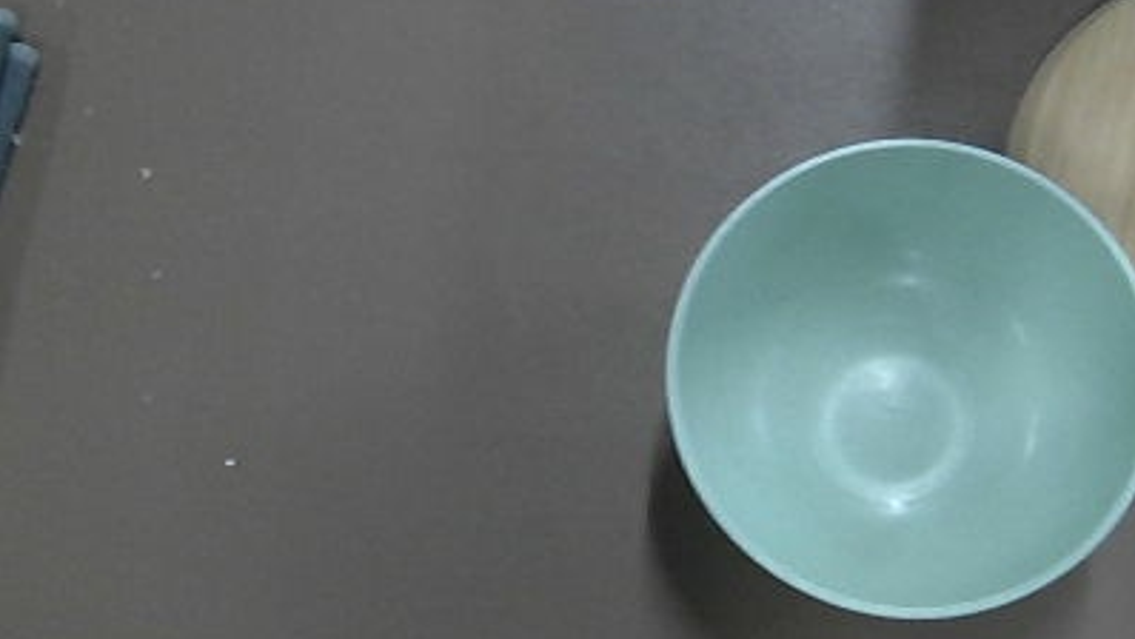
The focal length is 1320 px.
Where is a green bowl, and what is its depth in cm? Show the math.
Position in the image: (913, 366)
Edge pixels: (915, 141), (915, 617)
Size in the image = 617 - 141 = 476 px
Physical size ≈ 13.3 cm
Distance = focal length · physical size / size in the image = 1320 · 13.3 / 476 = 36.9 cm
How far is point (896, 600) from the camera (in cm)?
35.6
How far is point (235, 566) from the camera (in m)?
0.403
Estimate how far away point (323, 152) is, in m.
0.428
